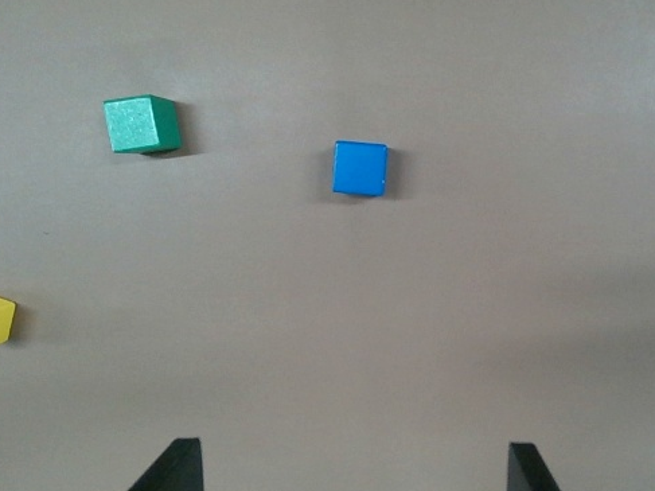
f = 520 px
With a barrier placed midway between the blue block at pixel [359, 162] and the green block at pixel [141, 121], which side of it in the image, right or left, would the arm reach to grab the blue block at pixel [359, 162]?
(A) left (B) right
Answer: (B) right
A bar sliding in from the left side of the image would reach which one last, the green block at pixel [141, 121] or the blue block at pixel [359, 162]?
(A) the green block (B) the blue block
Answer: (B) the blue block
